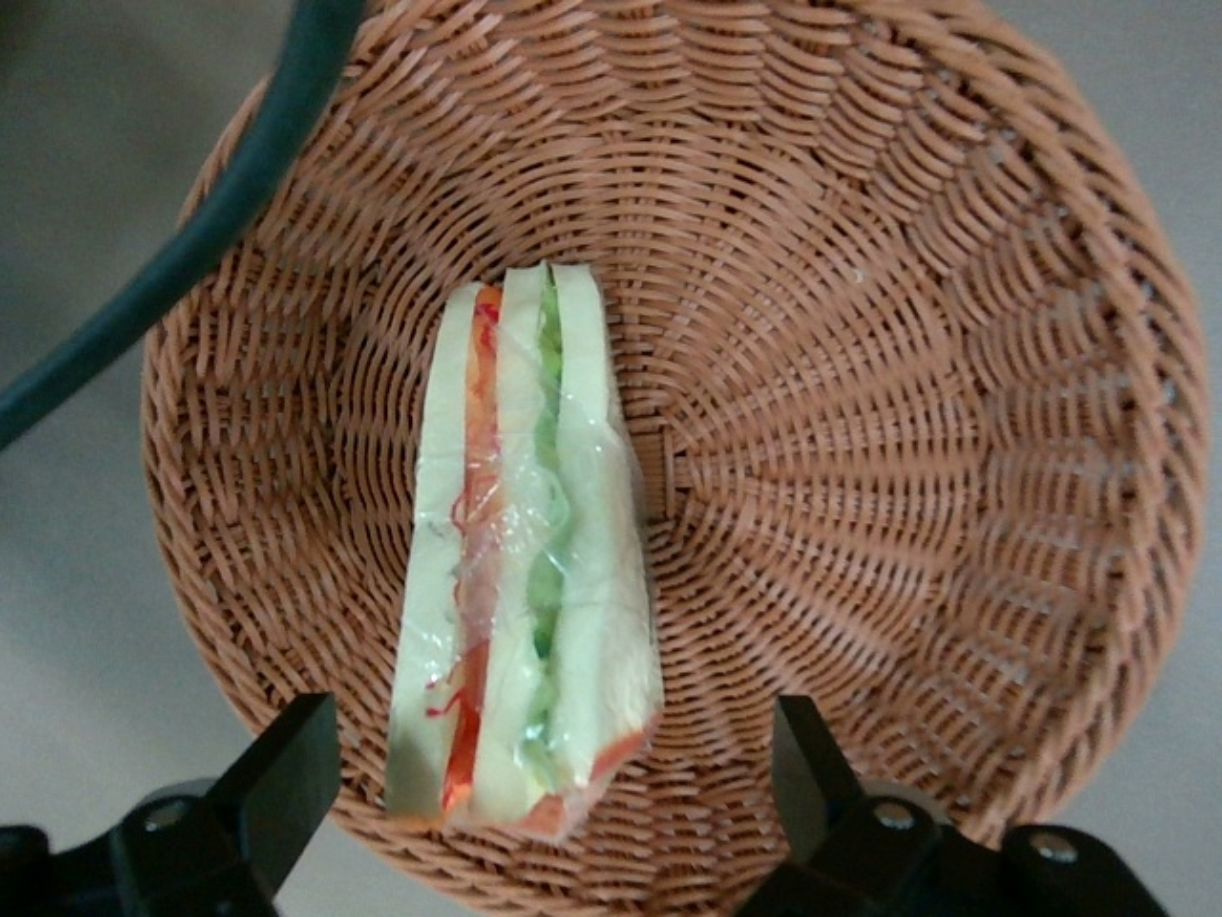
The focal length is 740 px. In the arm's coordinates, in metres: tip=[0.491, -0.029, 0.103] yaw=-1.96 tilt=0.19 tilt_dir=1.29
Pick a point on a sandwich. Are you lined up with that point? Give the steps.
Sandwich: pixel (526, 612)
Spot straight below the gripper: (561, 705)
Error right in the image ≈ -0.006 m
Error up in the image ≈ 0.022 m
Image right, in the arm's axes = (cos(yaw), sin(yaw)) = (cos(-1.96), sin(-1.96)) = (-0.379, -0.925)
Image up, in the arm's axes = (-sin(yaw), cos(yaw)) = (0.925, -0.379)
Move = error right × image right + error up × image up = -0.006 × (-0.379, -0.925) + 0.022 × (0.925, -0.379) = (0.023, -0.003) m
New position = tip + move = (0.491, -0.029) + (0.023, -0.003) = (0.514, -0.032) m
Distance to move = √(0.023² + (-0.003)²) = 0.023 m
Lined up (within 0.02 m)? 0.023 ≥ 0.02, so no
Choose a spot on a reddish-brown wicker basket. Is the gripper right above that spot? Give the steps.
Reddish-brown wicker basket: pixel (917, 383)
Spot straight below the gripper: (561, 705)
Error right in the image ≈ 0.089 m
Error up in the image ≈ 0.065 m
Image right, in the arm's axes = (cos(yaw), sin(yaw)) = (cos(-1.96), sin(-1.96)) = (-0.379, -0.925)
Image up, in the arm's axes = (-sin(yaw), cos(yaw)) = (0.925, -0.379)
Move = error right × image right + error up × image up = 0.089 × (-0.379, -0.925) + 0.065 × (0.925, -0.379) = (0.026, -0.107) m
New position = tip + move = (0.491, -0.029) + (0.026, -0.107) = (0.517, -0.136) m
Distance to move = √(0.026² + (-0.107)²) = 0.110 m
Lined up (within 0.02 m)? 0.110 ≥ 0.02, so no
